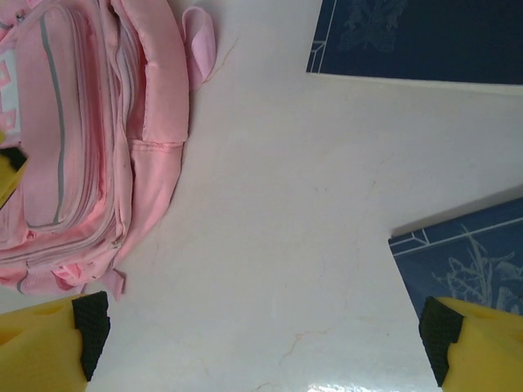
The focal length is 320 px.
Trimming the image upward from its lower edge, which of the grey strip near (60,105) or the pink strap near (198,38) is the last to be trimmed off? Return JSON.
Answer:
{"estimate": "the pink strap"}
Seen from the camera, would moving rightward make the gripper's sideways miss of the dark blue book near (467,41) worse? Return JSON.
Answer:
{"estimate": "no"}
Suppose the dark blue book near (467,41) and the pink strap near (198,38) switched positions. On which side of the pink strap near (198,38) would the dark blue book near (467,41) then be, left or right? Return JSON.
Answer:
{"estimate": "left"}
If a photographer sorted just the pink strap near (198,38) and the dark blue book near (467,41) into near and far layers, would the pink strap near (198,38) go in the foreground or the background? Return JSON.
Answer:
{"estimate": "the background"}
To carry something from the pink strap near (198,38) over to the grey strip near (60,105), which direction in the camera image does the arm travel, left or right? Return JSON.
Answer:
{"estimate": "left"}
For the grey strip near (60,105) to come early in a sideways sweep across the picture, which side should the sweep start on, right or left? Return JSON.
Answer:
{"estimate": "left"}
